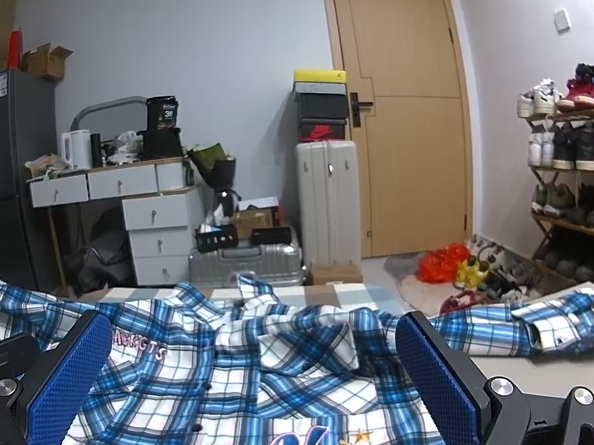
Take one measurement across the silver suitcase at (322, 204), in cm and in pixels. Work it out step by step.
True size ~ 27.8 cm
Opposite edges: (300, 206), (360, 202)
Apparent size = sqrt((360 - 300)**2 + (206 - 202)**2) = 60 px
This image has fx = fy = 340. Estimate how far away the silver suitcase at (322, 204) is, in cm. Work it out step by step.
Depth = focal length * true size / apparent size = 340 * 27.8 / 60 = 157.5 cm
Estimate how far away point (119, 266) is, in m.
1.710
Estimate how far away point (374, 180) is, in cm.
194.0
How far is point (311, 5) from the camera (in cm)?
175.9
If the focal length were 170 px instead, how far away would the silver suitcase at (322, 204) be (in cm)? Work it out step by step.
Depth = focal length * true size / apparent size = 170 * 27.8 / 60 = 78.8 cm
